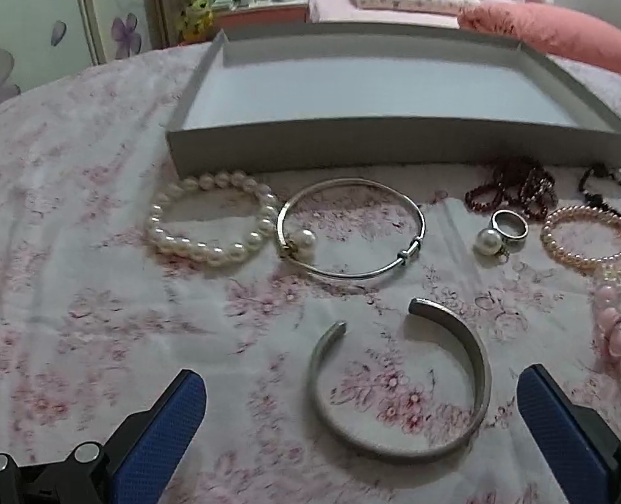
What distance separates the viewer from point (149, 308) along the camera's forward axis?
0.158 meters

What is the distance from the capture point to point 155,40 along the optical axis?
181.9 cm

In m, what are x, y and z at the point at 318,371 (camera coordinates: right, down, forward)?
(0.002, 0.044, 0.134)

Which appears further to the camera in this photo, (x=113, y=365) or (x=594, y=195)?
(x=594, y=195)

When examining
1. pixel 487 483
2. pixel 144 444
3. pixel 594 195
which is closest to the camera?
pixel 144 444

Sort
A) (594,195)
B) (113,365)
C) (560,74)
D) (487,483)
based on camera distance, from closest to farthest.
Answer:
1. (487,483)
2. (113,365)
3. (594,195)
4. (560,74)

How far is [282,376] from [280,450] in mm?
28

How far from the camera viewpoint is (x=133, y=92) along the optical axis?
1.045ft

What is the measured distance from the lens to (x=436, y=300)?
0.504 feet

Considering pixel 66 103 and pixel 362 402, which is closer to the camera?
pixel 362 402

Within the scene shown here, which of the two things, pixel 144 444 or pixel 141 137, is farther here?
pixel 141 137

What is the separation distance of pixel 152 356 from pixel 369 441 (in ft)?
0.302

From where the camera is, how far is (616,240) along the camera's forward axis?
171 mm

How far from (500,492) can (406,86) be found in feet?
0.969

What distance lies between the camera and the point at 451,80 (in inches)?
11.86

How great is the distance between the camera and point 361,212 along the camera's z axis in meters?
0.190

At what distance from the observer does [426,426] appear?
119mm

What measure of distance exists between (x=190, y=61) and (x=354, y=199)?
286mm

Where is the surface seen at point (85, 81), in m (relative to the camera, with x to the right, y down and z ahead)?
(-0.287, -0.209, 0.371)

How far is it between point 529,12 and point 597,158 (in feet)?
4.029

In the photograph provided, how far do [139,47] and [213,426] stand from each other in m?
2.075

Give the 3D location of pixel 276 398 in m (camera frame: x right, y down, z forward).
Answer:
(-0.013, 0.053, 0.130)

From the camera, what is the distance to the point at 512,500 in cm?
9.6
